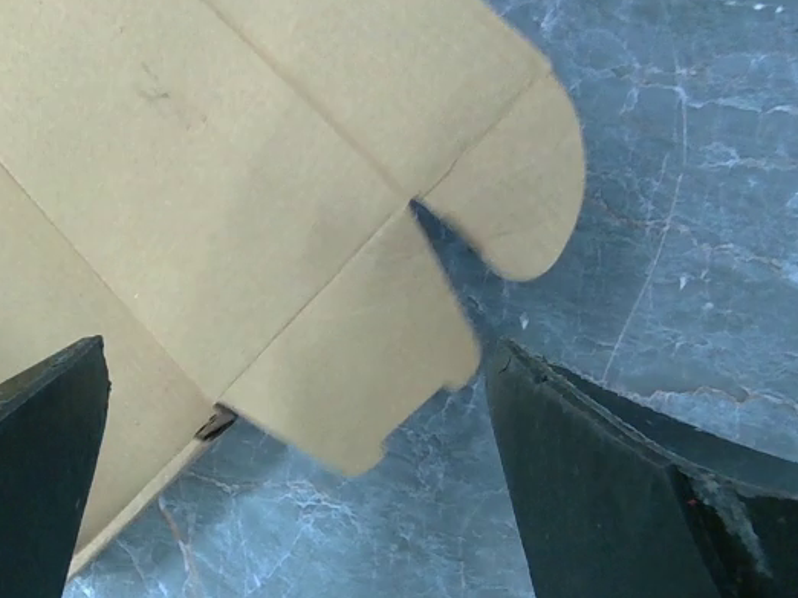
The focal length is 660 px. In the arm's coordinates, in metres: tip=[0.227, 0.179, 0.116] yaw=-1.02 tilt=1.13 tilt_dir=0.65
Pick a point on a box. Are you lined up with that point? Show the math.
Box: at (204, 78)
Going straight down, the gripper lands at: (330, 368)
Gap right in the picture ≈ -0.034 m
Gap up in the picture ≈ 0.086 m
Picture right, in the arm's axes = (cos(yaw), sin(yaw)) = (cos(-1.02), sin(-1.02)) = (0.523, -0.852)
Picture up, in the arm's axes = (-sin(yaw), cos(yaw)) = (0.852, 0.523)
Move = gap right × picture right + gap up × picture up = -0.034 × (0.523, -0.852) + 0.086 × (0.852, 0.523) = (0.055, 0.074) m
New position = tip + move = (0.227, 0.179) + (0.055, 0.074) = (0.282, 0.253) m
Length of the move = √(0.055² + 0.074²) = 0.092 m
Lined up (within 0.02 m)? 0.092 ≥ 0.02, so no
